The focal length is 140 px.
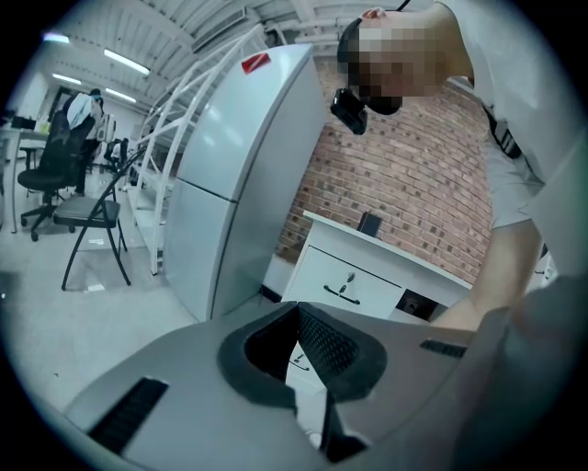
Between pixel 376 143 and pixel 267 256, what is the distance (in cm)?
110.8

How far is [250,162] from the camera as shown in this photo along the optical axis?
0.460 metres

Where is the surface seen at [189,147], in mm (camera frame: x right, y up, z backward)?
(-555, 452, -562)

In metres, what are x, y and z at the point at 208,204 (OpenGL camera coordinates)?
(-0.345, 0.113, -0.496)

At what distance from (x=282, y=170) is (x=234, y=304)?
0.844m

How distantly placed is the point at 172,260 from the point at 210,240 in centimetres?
42.5

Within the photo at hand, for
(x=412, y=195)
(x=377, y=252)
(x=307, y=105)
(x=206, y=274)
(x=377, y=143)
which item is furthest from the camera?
(x=377, y=143)

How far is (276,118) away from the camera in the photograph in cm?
46.5

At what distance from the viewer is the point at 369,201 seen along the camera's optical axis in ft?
2.747

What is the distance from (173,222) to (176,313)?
1.657 feet

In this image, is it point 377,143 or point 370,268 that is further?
point 377,143

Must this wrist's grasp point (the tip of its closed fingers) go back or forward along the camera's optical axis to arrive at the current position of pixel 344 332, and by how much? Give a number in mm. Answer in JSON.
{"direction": "back", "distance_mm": 53}

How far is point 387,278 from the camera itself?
33.6 cm

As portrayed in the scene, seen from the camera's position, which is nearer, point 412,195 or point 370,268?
point 370,268

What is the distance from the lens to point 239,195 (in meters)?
0.494

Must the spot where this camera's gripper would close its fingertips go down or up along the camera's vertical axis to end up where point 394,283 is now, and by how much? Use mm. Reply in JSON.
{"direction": "down", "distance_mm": 88}

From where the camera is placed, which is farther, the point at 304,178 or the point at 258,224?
the point at 304,178

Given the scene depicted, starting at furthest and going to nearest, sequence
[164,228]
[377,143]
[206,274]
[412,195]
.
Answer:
[377,143] > [412,195] > [164,228] > [206,274]

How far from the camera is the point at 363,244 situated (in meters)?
0.357

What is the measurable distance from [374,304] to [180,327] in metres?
0.873

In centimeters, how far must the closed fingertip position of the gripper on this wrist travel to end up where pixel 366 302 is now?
34.9

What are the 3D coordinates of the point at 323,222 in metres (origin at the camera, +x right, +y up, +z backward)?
(0.073, 0.028, -0.351)

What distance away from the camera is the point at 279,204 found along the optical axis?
0.799 m

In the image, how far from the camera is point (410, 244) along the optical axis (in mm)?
748

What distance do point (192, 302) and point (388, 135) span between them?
1.605m

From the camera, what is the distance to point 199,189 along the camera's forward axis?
512 millimetres

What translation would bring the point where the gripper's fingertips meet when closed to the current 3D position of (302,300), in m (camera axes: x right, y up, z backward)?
(0.017, -0.167, -0.322)
